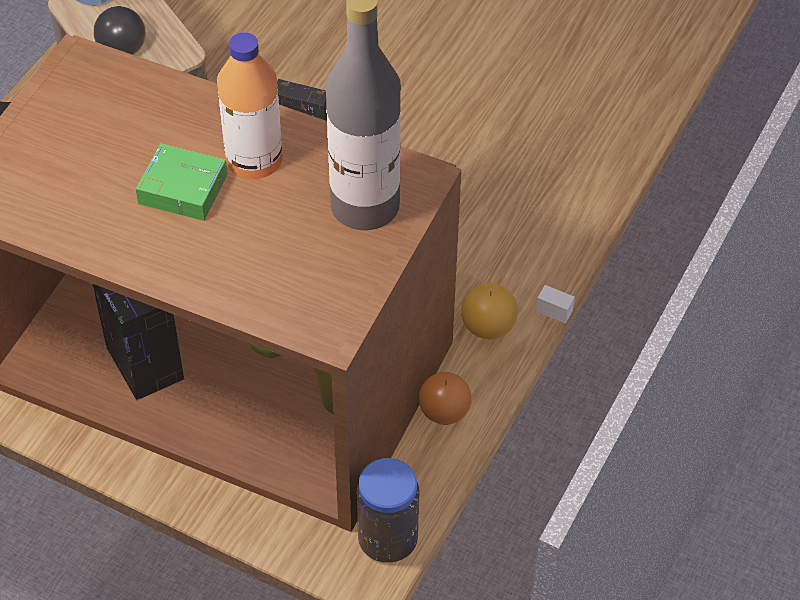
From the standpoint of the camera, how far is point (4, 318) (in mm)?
2139

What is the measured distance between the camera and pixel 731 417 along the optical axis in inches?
108.94

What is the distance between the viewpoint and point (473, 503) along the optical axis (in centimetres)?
289.8

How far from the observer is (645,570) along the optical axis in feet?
8.064

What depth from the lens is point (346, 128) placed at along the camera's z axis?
177.4 centimetres

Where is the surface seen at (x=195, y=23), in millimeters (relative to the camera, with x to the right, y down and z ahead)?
(-299, -404, 2559)

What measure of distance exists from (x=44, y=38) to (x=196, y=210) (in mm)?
1781

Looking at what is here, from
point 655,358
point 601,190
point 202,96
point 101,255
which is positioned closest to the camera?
point 655,358

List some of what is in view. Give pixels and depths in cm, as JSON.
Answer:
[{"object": "block", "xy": [555, 304], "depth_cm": 221.7}]

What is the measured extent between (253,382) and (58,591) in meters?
0.821

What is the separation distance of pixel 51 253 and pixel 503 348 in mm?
616

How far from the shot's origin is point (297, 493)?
2.063m

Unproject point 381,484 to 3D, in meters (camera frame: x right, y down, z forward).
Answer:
(-0.021, 0.205, 1.942)

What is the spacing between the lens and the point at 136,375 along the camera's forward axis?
2.102 metres

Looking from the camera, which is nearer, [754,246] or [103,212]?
[103,212]

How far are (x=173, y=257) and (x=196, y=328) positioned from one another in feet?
1.125

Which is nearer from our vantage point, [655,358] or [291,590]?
[655,358]

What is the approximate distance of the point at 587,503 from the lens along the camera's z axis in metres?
1.684
